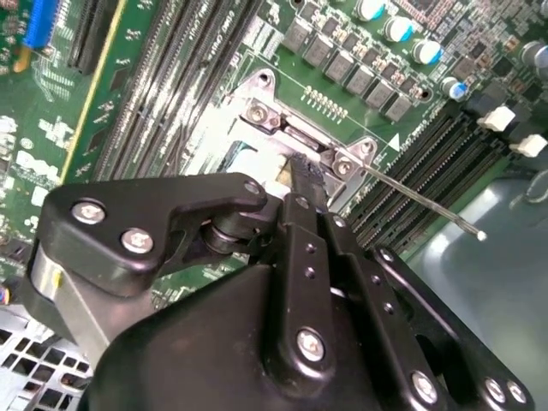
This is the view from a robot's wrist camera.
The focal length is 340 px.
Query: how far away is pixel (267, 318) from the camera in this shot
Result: The depth is 2.8 inches.
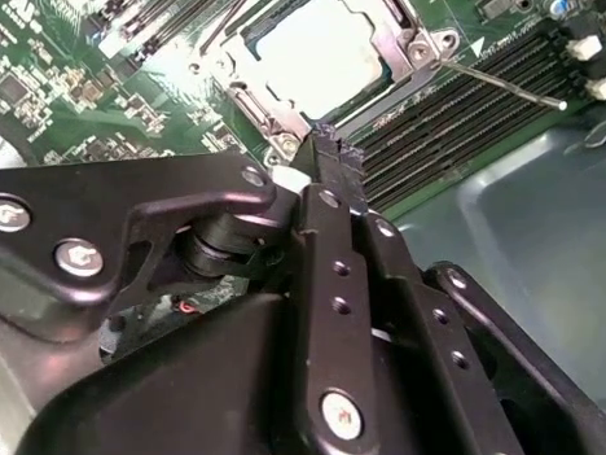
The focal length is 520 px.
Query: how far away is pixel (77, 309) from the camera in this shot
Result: The depth is 2.6 inches.
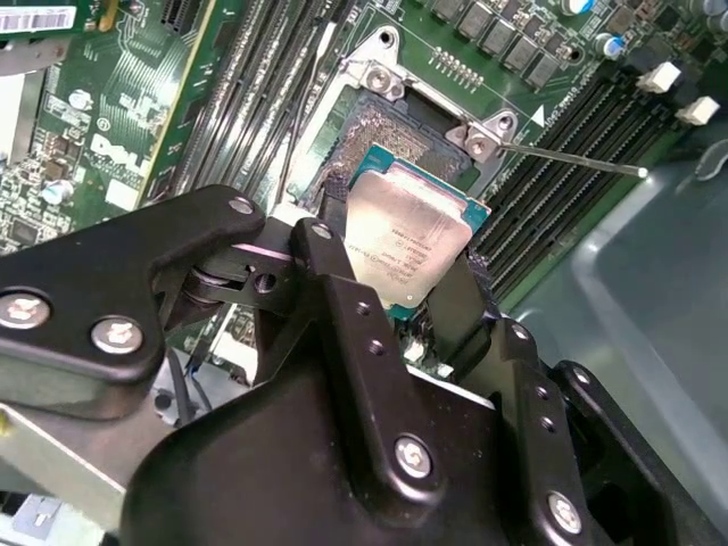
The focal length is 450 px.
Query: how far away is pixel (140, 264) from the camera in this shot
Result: The depth is 2.9 inches.
